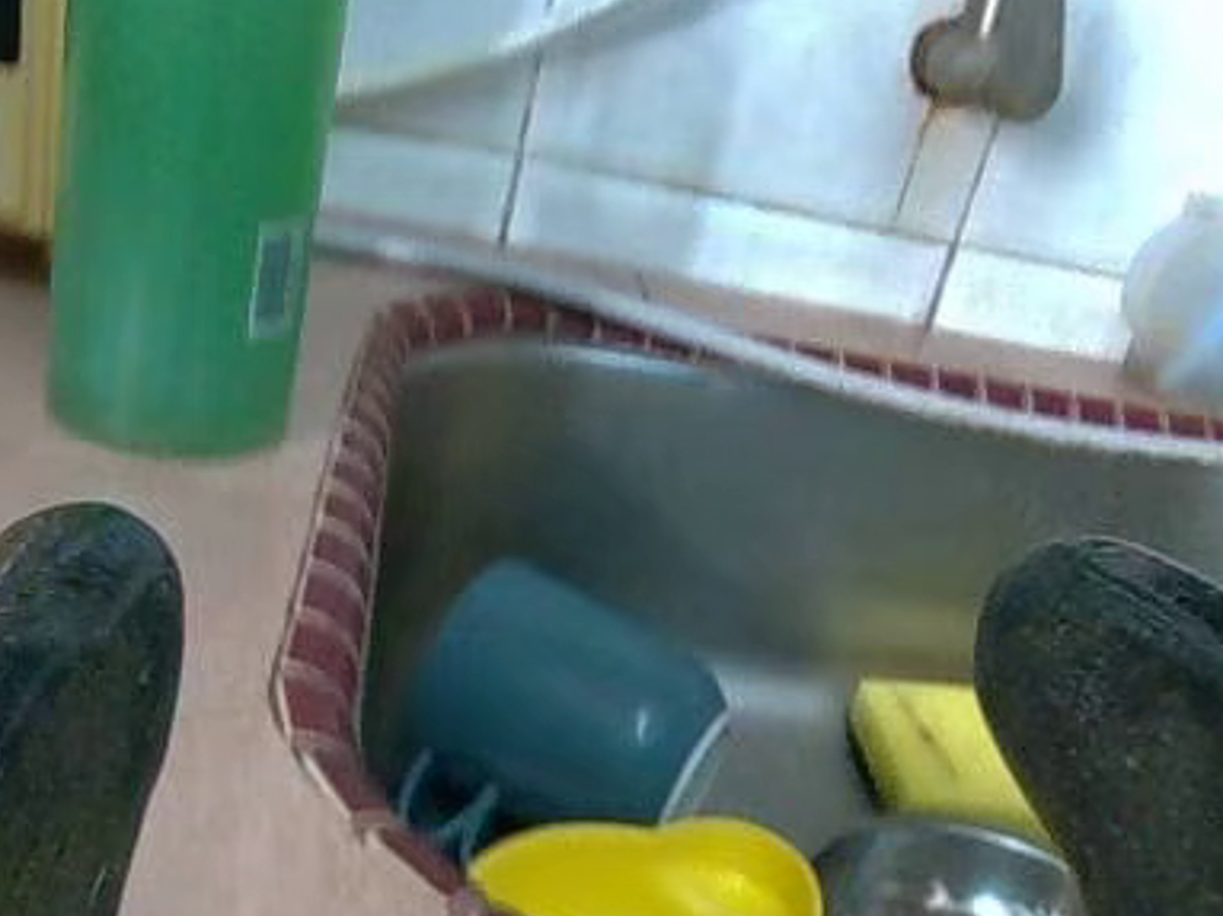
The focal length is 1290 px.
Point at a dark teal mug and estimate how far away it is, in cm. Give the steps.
Pixel: (547, 713)
Opposite edges: (417, 674), (682, 807)
Apparent size = √((682 - 417)² + (807 - 674)²) = 297 px
Real size ≈ 9.7 cm
Depth = focal length · real size / apparent size = 1290 · 9.7 / 297 = 42.1 cm
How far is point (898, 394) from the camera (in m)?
0.48
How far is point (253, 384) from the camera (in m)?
0.31
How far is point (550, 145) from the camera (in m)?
0.53
